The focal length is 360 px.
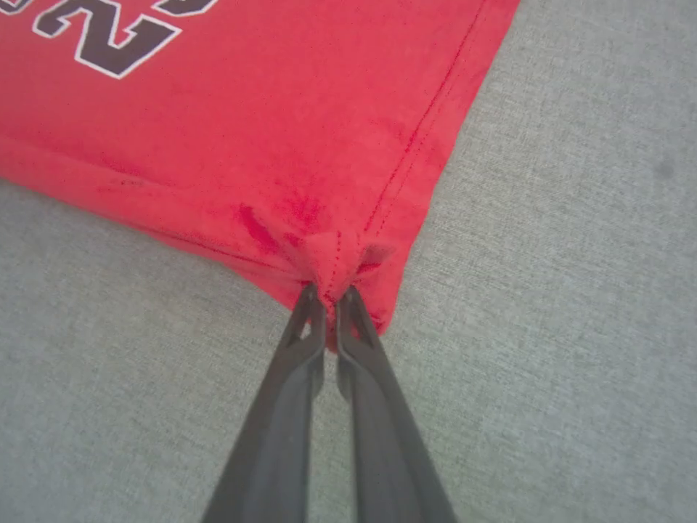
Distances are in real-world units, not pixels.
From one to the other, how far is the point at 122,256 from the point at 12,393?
0.244 ft

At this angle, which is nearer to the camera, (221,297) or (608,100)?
(221,297)

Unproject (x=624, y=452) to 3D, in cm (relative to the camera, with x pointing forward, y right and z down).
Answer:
(13.2, 9.8, 6.8)

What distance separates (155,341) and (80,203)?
0.07 m

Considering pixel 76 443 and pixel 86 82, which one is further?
pixel 86 82

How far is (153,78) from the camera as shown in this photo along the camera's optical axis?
0.529ft

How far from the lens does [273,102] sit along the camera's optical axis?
16.0cm

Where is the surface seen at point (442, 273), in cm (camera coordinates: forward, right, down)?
(14.5, 3.7, 0.5)

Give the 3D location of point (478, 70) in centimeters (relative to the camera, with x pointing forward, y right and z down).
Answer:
(17.0, 6.0, -8.9)

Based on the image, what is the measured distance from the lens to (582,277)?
0.15m

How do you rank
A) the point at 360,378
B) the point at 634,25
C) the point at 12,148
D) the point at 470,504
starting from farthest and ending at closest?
the point at 634,25 → the point at 12,148 → the point at 470,504 → the point at 360,378

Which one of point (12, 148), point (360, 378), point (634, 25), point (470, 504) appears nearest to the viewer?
point (360, 378)

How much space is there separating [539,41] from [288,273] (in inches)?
6.86

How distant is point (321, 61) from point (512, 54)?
3.72 inches

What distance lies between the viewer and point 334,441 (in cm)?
13.1

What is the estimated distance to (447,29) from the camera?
0.17 meters

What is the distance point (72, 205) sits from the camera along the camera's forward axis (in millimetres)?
149

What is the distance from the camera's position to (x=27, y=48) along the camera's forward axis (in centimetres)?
16.5

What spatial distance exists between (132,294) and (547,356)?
6.54 inches

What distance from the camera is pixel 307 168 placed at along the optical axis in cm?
15.0

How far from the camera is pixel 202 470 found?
12.9 cm

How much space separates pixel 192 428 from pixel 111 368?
0.140ft

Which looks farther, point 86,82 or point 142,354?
point 86,82
